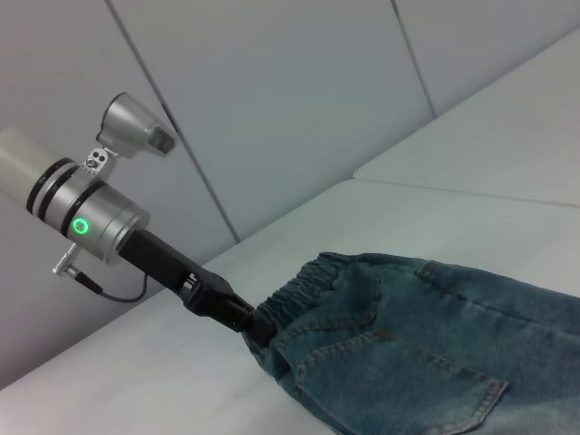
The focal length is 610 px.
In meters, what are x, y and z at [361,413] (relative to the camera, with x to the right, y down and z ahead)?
(0.049, 0.133, 0.416)

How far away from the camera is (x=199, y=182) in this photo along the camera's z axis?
87.5cm

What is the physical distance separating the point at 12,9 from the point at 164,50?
0.182 metres

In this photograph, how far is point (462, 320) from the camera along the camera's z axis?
456 mm

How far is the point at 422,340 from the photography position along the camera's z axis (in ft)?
1.505

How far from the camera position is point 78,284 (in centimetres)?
84.5

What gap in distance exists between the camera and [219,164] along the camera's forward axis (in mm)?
880

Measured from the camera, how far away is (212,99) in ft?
2.808

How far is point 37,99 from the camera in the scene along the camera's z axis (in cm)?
77.0

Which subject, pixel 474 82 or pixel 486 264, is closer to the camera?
pixel 486 264

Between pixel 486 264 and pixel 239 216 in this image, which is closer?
pixel 486 264

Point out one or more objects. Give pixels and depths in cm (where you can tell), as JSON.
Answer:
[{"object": "pale panelled wall", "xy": [273, 98], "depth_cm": 89.1}, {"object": "waistband", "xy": [314, 280]}]

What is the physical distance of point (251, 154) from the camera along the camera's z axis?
2.941 ft

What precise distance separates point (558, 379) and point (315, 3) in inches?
26.20

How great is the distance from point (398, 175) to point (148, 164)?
1.136 feet

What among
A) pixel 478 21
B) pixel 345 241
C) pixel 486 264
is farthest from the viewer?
pixel 478 21

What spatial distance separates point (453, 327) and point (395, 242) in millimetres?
219

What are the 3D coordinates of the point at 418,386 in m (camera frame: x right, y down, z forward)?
(0.088, 0.116, 0.418)
